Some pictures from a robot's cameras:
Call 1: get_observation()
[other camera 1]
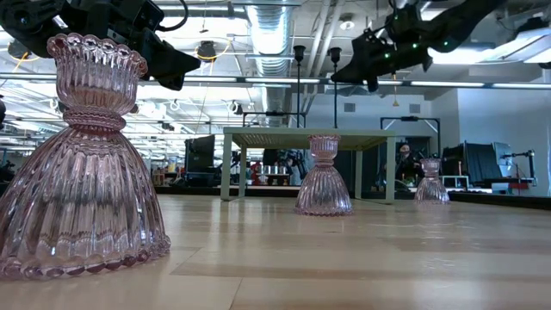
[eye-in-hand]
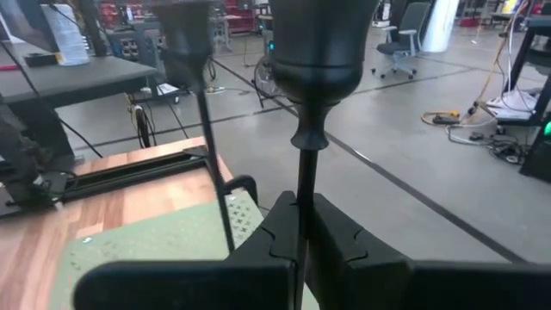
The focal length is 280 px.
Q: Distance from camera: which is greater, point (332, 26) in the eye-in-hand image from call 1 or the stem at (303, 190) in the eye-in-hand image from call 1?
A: Farther: the stem at (303, 190) in the eye-in-hand image from call 1
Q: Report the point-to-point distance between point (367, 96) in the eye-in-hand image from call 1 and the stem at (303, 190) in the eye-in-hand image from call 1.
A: It's about 11.4 feet.
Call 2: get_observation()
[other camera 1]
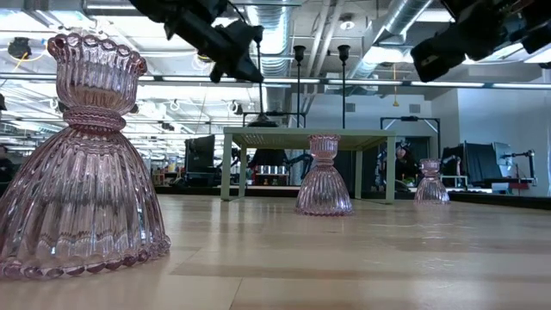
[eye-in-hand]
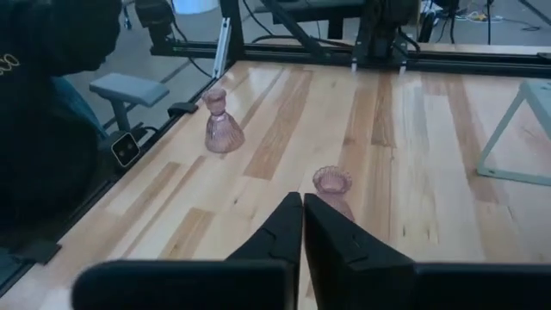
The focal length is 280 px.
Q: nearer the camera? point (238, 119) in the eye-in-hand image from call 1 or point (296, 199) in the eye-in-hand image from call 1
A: That would be point (296, 199) in the eye-in-hand image from call 1.
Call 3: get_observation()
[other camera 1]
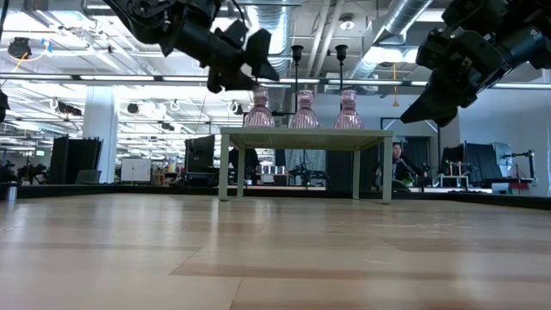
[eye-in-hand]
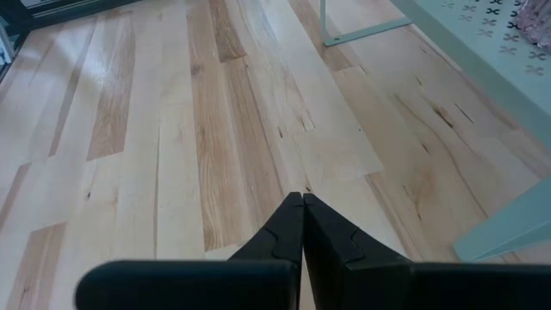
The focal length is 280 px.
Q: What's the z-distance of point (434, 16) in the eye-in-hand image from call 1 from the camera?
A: That's 13.9 feet.
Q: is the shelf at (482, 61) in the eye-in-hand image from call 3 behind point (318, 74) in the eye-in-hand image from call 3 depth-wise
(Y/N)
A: N.
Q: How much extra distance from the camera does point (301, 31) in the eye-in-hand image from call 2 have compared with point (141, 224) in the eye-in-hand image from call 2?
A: 1.0 feet farther.
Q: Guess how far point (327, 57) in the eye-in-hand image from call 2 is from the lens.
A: Looks like 2.2 feet.
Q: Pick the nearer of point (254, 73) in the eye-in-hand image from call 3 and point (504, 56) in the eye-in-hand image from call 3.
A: Point (504, 56) in the eye-in-hand image from call 3 is the nearer one.
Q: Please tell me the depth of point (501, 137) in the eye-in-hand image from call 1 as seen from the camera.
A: 7.8 feet, roughly.
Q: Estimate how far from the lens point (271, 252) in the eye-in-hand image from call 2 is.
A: Depth: 0.2 feet.
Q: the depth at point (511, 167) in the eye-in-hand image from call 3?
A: About 0.8 feet.
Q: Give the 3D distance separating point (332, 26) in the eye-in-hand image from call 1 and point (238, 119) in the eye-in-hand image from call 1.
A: Estimated: 9.1 feet.
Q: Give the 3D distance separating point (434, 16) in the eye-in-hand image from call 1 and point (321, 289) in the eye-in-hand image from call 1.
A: Roughly 17.2 feet in a straight line.
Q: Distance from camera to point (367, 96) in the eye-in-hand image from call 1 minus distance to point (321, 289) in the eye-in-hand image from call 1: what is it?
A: Close to 10.7 feet.
